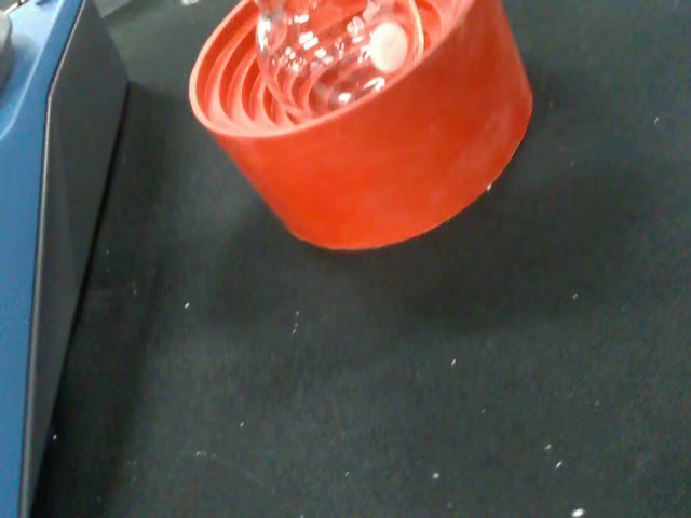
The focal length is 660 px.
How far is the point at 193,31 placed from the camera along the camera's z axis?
34.6cm

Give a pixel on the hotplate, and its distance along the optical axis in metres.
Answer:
(49, 215), 0.226 metres

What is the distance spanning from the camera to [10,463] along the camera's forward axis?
17.4 cm

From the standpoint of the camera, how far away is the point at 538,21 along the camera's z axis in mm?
228

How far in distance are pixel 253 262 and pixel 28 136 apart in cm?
9.2

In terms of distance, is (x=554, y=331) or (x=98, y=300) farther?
(x=98, y=300)

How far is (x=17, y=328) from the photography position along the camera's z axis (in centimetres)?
19.4

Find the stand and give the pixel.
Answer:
[373,140]

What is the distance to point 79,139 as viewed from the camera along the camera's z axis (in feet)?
0.873

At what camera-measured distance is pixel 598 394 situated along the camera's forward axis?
142 millimetres

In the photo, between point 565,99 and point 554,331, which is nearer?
point 554,331

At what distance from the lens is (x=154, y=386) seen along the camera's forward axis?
0.202m

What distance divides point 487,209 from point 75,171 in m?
0.161

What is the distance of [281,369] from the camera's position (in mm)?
184

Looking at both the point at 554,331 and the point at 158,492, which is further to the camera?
the point at 158,492

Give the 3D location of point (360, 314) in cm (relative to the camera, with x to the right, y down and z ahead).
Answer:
(0.3, 1.5, 18.4)

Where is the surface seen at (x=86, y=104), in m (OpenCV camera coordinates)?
(-0.111, -0.066, 0.282)

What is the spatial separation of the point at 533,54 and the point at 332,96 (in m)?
0.077

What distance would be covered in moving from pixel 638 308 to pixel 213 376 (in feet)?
0.381
